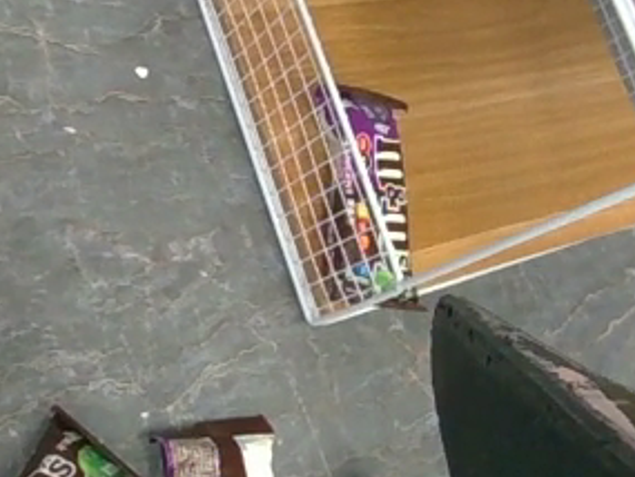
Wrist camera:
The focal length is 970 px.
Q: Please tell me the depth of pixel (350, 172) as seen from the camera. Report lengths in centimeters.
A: about 50.2 centimeters
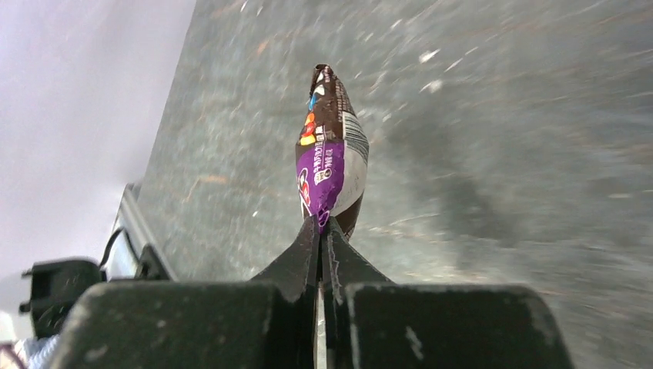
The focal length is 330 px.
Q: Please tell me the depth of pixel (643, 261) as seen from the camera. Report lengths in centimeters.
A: about 14.7 centimeters
